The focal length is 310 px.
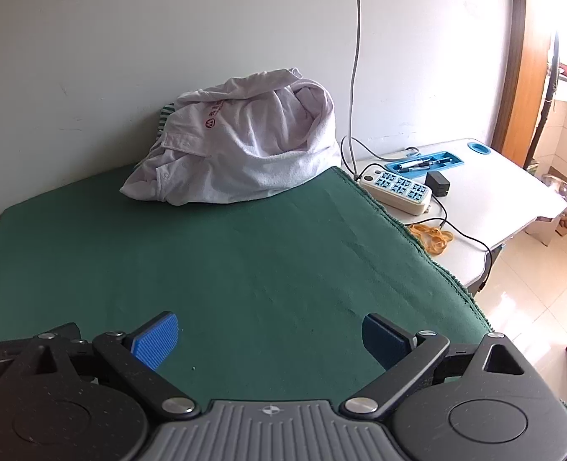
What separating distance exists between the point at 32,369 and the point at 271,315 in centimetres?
27.1

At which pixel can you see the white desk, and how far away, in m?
[501, 192], 0.708 m

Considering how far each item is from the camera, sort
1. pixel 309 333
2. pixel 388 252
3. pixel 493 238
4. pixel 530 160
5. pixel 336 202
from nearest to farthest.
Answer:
pixel 309 333
pixel 388 252
pixel 336 202
pixel 493 238
pixel 530 160

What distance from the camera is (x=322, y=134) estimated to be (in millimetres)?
490

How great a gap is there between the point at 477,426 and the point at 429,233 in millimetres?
602

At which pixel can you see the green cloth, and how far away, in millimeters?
(254, 268), 374 millimeters

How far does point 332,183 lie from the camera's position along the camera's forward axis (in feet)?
1.66

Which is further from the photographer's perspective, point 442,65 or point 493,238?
point 442,65

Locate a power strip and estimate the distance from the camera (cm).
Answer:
[396,188], 66.1 cm

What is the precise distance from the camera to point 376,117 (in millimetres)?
813

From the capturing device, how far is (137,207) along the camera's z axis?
49.3 centimetres

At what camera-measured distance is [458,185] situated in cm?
73.6

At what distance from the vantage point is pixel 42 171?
55.9 cm

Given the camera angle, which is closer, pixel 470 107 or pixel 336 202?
pixel 336 202

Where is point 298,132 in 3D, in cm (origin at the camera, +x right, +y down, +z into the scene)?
(2.5, -16.4, 50.7)

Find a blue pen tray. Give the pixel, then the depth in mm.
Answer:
(425, 161), 833 mm

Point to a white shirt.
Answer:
(245, 155)

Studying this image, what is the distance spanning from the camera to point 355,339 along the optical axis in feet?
0.95

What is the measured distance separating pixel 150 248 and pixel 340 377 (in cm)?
30.5

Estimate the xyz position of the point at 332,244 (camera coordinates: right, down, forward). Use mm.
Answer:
(64, 18, 397)

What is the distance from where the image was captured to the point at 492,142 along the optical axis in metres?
1.04

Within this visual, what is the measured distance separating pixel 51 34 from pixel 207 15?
1.106 feet
